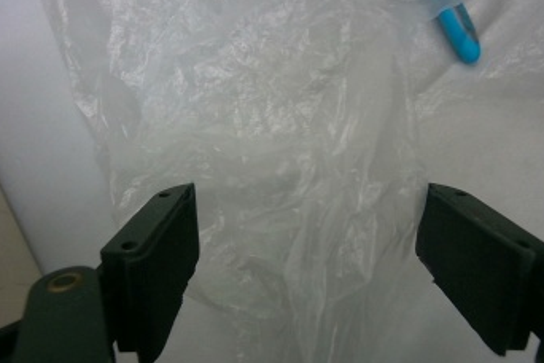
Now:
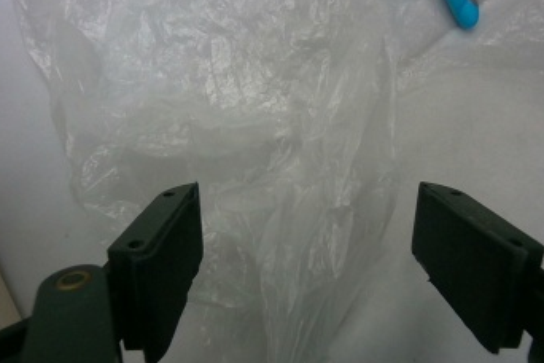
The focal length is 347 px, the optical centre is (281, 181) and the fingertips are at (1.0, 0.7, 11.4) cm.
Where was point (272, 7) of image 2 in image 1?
[290, 43]
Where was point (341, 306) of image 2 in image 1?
[375, 313]
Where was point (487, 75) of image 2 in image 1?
[492, 105]
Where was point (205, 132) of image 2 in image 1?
[232, 162]
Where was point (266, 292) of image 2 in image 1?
[295, 302]
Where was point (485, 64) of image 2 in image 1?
[489, 95]
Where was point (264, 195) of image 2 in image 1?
[292, 215]
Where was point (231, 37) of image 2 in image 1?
[254, 74]
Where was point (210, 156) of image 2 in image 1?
[238, 185]
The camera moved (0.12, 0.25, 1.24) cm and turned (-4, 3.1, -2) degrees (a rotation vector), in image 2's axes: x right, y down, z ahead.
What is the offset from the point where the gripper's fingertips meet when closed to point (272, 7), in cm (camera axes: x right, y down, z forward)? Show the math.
Same point in image 1: (290, 43)
Lens distortion: small
With the camera's turn undone = (290, 43) rotated by (4, -3.1, 2) degrees = (277, 14)
Shift in y = 14 - 7 = 7 px, too small to triangulate
Depth ≈ 14.7 cm
Right of the camera = (x - centre x) * depth / focal length = (272 - 281) * 14.7 / 347 = -0.4 cm
Down from the camera = (y - centre y) * depth / focal length = (7 - 181) * 14.7 / 347 = -7.4 cm
From the fingertips = (right, down, depth) - fingertips = (-0.4, -7.4, 14.7) - (1.0, 0.7, 11.4) = (-1.4, -8.1, 3.3) cm
Would the fingertips close on that exact spot? no
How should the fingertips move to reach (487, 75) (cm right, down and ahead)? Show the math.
Same point in image 1: (492, 105)
Lens distortion: small
With the camera's turn undone = (492, 105) rotated by (4, -3.1, 2) degrees = (473, 89)
Shift in x = 473 - 487 = -14 px
Pixels from centre = 473 - 281 = 192 px
Depth = (focal length * move right - pixels from centre * move ahead) / shift = (347 * 0.12 - 192 * 1.24) / (-14) = (41.64 - 238.08) / (-14) = -196.44 / (-14) = 14.0 cm
Right of the camera = (x - centre x) * depth / focal length = (487 - 281) * 14.0 / 347 = 8.3 cm
Down from the camera = (y - centre y) * depth / focal length = (75 - 181) * 14.0 / 347 = -4.3 cm
From the fingertips = (right, down, depth) - fingertips = (8.3, -4.3, 14.0) - (1.0, 0.7, 11.4) = (7.3, -5.0, 2.6) cm
Would the fingertips close on that exact spot? no
